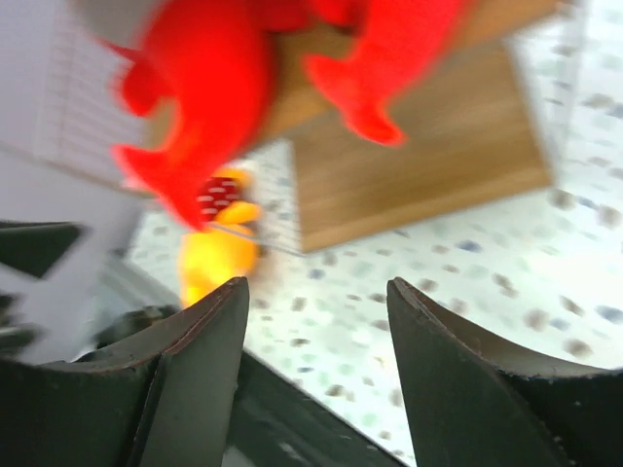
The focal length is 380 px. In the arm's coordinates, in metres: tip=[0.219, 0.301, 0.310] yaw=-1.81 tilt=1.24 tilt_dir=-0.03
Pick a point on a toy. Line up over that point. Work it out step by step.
Toy: at (204, 55)
Where the gripper would land: (464, 332)
Gap right in the picture ≈ -0.061 m
Gap up in the picture ≈ 0.129 m
Picture right, in the arm's axes = (cos(yaw), sin(yaw)) = (cos(-1.81), sin(-1.81)) = (-0.237, -0.972)
Picture up, in the arm's axes = (-sin(yaw), cos(yaw)) = (0.972, -0.237)
Move = gap right * picture right + gap up * picture up = -0.061 * (-0.237, -0.972) + 0.129 * (0.972, -0.237) = (0.140, 0.029) m
New position = tip + move = (0.219, 0.301) + (0.140, 0.029) = (0.359, 0.330) m
Distance to move = sqrt(0.140^2 + 0.029^2) = 0.143 m
Lined up to begin with (within 0.02 m)? 0.143 >= 0.02, so no
